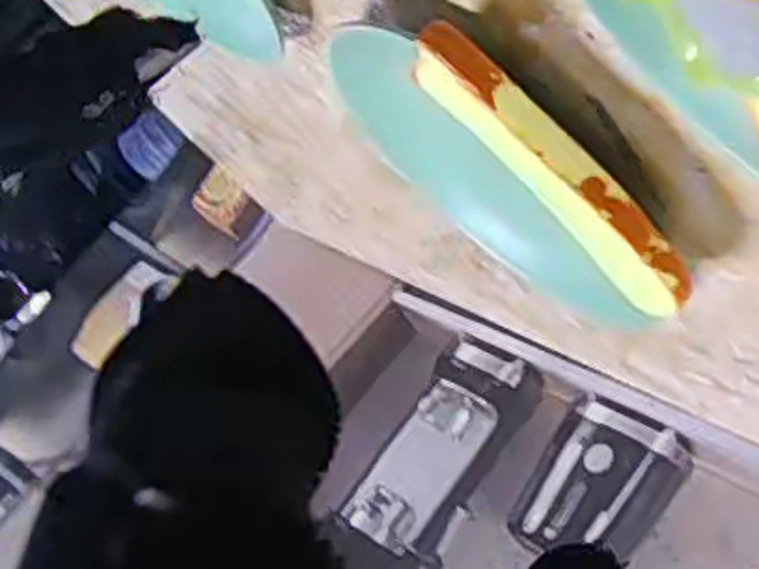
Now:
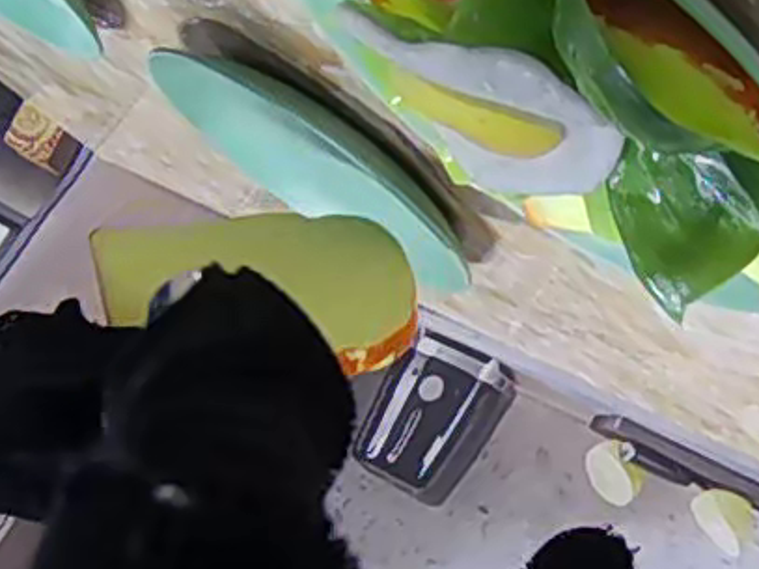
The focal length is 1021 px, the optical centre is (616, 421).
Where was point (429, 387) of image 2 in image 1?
[597, 457]
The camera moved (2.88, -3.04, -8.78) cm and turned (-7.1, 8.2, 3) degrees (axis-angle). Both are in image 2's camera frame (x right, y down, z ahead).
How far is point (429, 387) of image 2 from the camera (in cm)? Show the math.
Match in image 1: (597, 457)
Lens distortion: small
Without the rotation = (597, 457) rotated by (7.1, -8.2, -3) degrees = (448, 335)
Shift in y = 335 - 387 = -52 px
Pixels from centre = 335 - 421 = -86 px
Depth = (focal length * move down - pixels from centre * move ahead) / shift = (1021 * (-3.04) - (-86) * (-8.78)) / (-52) = (-3103.84 - 755.08) / (-52) = -3858.92 / (-52) = 74.2 cm
